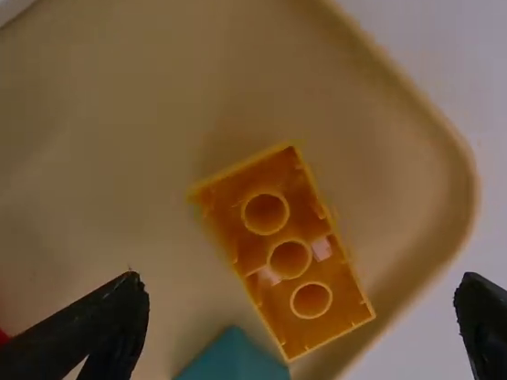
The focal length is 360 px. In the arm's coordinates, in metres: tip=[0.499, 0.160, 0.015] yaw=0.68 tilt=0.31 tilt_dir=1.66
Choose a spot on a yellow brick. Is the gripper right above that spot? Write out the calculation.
Yellow brick: at (290, 259)
Where the gripper would land: (292, 274)
Gap right in the picture ≈ 0.000 m
Gap up in the picture ≈ 0.004 m
Picture right, in the arm's axes = (cos(yaw), sin(yaw)) = (cos(0.68), sin(0.68)) = (0.778, 0.629)
Picture up, in the arm's axes = (-sin(yaw), cos(yaw)) = (-0.629, 0.778)
Move = gap right * picture right + gap up * picture up = 0.000 * (0.778, 0.629) + 0.004 * (-0.629, 0.778) = (-0.003, 0.003) m
New position = tip + move = (0.499, 0.160) + (-0.003, 0.003) = (0.496, 0.163) m
Distance to move = sqrt((-0.003)^2 + 0.003^2) = 0.004 m
Lined up (within 0.02 m)? 0.004 < 0.02, so yes
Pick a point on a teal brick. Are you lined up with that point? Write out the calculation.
Teal brick: at (232, 362)
Where the gripper would land: (292, 274)
Gap right in the picture ≈ -0.019 m
Gap up in the picture ≈ -0.038 m
Picture right, in the arm's axes = (cos(yaw), sin(yaw)) = (cos(0.68), sin(0.68)) = (0.778, 0.629)
Picture up, in the arm's axes = (-sin(yaw), cos(yaw)) = (-0.629, 0.778)
Move = gap right * picture right + gap up * picture up = -0.019 * (0.778, 0.629) + (-0.038) * (-0.629, 0.778) = (0.009, -0.042) m
New position = tip + move = (0.499, 0.160) + (0.009, -0.042) = (0.508, 0.118) m
Distance to move = sqrt(0.009^2 + (-0.042)^2) = 0.043 m
Lined up (within 0.02 m)? 0.043 >= 0.02, so no
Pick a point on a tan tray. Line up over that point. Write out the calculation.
Tan tray: at (439, 120)
Where the gripper would land: (292, 274)
Gap right in the picture ≈ 0.055 m
Gap up in the picture ≈ 0.043 m
Picture right, in the arm's axes = (cos(yaw), sin(yaw)) = (cos(0.68), sin(0.68)) = (0.778, 0.629)
Picture up, in the arm's axes = (-sin(yaw), cos(yaw)) = (-0.629, 0.778)
Move = gap right * picture right + gap up * picture up = 0.055 * (0.778, 0.629) + 0.043 * (-0.629, 0.778) = (0.016, 0.068) m
New position = tip + move = (0.499, 0.160) + (0.016, 0.068) = (0.515, 0.228) m
Distance to move = sqrt(0.016^2 + 0.068^2) = 0.070 m
Already lined up (within 0.02 m)? 0.070 >= 0.02, so no
